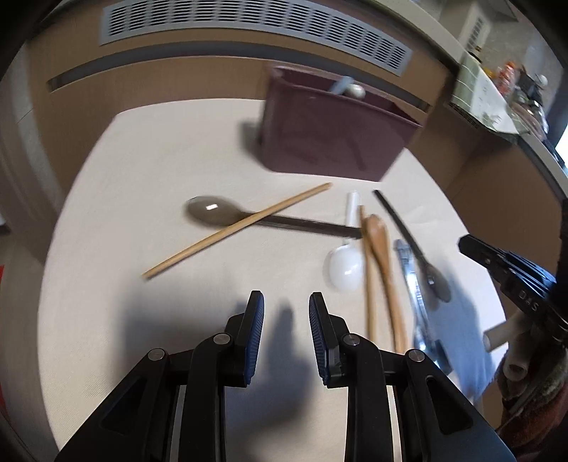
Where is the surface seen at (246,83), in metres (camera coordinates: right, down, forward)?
(-0.069, -0.281, 0.313)

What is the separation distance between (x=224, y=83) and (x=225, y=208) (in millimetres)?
280

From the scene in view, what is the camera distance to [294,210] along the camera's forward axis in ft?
0.689

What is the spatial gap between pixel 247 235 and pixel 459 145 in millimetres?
816

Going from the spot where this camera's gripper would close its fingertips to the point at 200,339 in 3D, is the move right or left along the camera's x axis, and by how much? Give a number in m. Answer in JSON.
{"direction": "left", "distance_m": 0.056}

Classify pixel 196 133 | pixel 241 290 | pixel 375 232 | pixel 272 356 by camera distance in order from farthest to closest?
pixel 196 133 > pixel 375 232 > pixel 241 290 > pixel 272 356

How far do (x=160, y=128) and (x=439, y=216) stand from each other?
0.444 m

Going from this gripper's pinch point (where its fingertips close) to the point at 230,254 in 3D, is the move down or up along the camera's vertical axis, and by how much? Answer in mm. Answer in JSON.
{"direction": "up", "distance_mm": 23}

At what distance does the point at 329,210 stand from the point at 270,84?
150mm

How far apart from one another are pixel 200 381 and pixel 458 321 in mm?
267

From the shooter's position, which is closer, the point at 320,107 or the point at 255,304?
the point at 255,304

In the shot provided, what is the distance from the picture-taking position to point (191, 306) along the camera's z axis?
0.137 meters

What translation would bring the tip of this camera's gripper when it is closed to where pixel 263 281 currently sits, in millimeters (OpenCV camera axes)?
(-15, -4, 31)

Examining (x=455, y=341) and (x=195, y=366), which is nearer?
(x=195, y=366)

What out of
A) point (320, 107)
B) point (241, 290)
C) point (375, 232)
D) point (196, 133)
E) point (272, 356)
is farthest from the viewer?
point (196, 133)

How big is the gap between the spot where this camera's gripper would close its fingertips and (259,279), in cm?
3.7

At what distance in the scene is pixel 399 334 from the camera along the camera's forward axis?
0.158 meters

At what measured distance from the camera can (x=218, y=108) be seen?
0.301 metres

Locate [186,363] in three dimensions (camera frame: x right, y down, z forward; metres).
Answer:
(-0.038, 0.048, 0.068)

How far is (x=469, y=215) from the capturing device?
663 millimetres

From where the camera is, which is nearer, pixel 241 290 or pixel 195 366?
pixel 195 366

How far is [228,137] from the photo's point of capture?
258mm

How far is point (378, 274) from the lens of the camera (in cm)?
19.1

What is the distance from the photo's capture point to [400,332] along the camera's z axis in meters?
0.159

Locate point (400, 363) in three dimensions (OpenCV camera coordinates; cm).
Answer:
(4.5, 4.8, 6.6)

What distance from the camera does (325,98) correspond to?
0.167 m

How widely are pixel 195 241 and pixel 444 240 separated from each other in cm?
31.5
